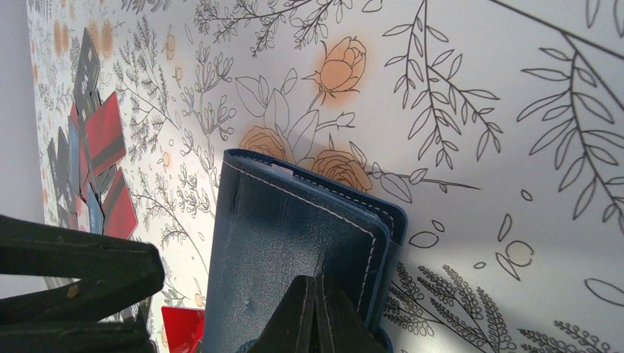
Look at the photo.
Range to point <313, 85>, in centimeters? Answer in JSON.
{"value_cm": 11.3}
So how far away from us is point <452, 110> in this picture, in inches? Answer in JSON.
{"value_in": 3.2}
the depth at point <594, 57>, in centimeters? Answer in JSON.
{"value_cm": 6.2}
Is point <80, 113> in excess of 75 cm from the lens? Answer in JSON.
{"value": false}
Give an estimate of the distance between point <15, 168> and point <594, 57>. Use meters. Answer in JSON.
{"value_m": 0.762}
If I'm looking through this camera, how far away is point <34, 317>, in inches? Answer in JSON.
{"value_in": 3.5}
